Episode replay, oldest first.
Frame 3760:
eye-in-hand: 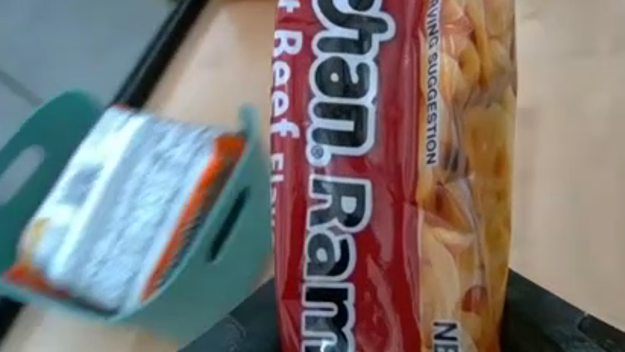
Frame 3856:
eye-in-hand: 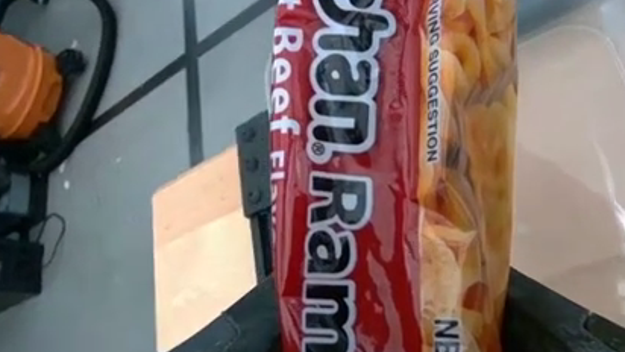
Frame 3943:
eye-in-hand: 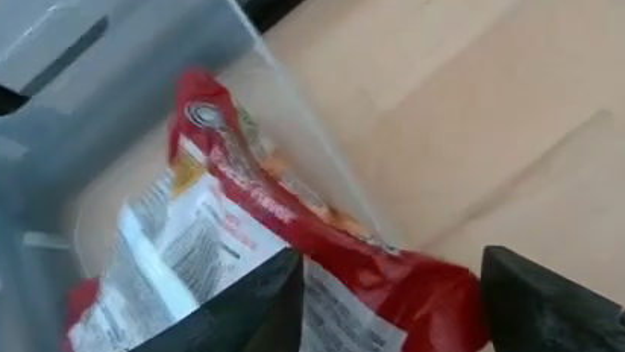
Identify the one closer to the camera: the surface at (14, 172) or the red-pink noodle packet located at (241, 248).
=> The red-pink noodle packet located at (241, 248).
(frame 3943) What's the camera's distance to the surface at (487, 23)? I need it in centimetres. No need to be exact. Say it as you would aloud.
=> Seventeen centimetres.
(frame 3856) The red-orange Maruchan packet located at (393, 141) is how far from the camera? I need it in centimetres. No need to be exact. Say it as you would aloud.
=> Seven centimetres.
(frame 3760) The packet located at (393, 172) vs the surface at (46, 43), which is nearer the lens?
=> The packet located at (393, 172).
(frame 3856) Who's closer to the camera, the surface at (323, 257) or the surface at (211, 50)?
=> The surface at (323, 257).
